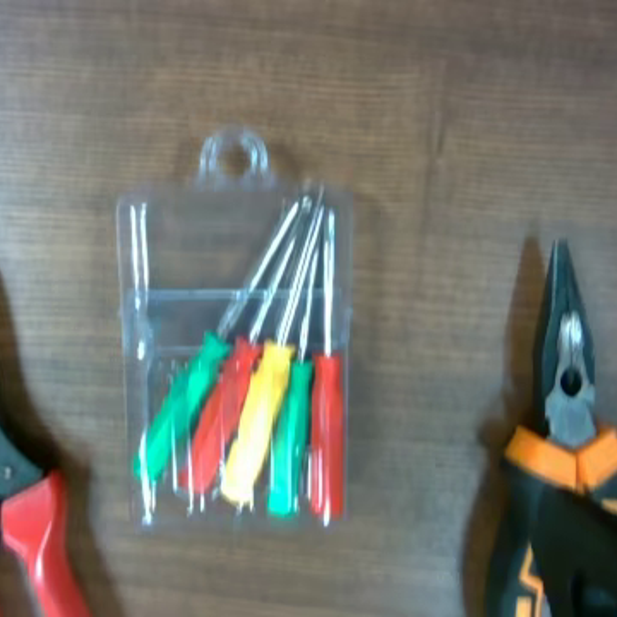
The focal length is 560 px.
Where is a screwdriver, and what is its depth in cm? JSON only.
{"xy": [273, 374], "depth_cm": 17.8}
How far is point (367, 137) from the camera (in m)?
0.183
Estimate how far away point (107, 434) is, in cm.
19.7
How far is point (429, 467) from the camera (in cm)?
19.8
